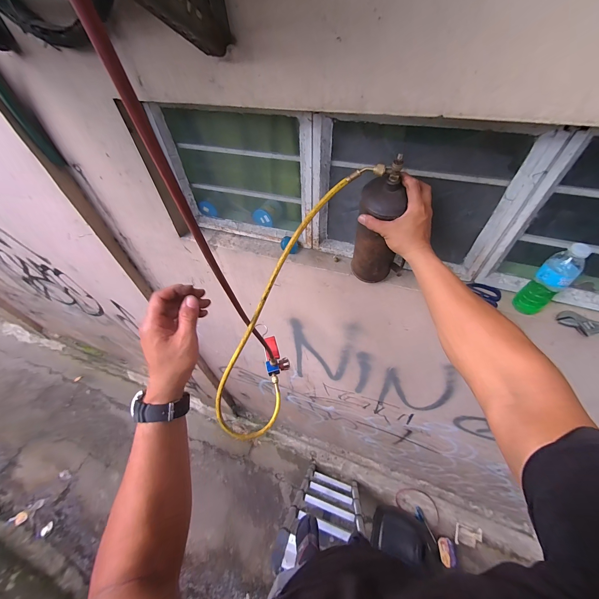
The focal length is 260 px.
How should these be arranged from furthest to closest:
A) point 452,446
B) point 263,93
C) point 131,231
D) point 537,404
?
point 452,446 > point 131,231 > point 263,93 > point 537,404

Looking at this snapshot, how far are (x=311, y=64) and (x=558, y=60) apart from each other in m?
0.324

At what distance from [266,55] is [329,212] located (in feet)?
1.169

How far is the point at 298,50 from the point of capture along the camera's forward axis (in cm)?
40.9

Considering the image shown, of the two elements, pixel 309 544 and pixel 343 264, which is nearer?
pixel 343 264

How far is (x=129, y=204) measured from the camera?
34.55 inches

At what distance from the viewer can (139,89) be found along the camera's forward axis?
1.794ft

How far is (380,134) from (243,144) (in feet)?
1.358

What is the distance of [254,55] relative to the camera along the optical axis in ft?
1.417

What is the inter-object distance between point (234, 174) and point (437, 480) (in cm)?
248.3

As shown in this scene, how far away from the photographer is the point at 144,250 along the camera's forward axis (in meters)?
1.055

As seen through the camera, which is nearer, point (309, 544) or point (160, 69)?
point (160, 69)

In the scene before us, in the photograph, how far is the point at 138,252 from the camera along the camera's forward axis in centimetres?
106.5

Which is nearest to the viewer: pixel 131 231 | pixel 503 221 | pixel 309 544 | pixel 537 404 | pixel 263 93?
pixel 537 404

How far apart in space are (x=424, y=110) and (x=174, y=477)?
0.637 m

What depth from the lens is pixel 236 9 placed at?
396 millimetres

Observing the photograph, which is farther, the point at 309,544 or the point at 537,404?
the point at 309,544

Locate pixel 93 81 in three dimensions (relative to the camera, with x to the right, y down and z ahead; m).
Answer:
(-0.448, -0.476, 0.574)

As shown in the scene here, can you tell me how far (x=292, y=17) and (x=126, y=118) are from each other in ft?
1.566

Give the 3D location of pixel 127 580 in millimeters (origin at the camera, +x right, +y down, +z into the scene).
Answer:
(-181, 296, 277)

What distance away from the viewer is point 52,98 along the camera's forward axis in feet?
2.146

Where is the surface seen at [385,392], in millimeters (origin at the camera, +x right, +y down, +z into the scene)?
(395, 427, 1213)

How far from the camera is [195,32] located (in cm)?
36.9
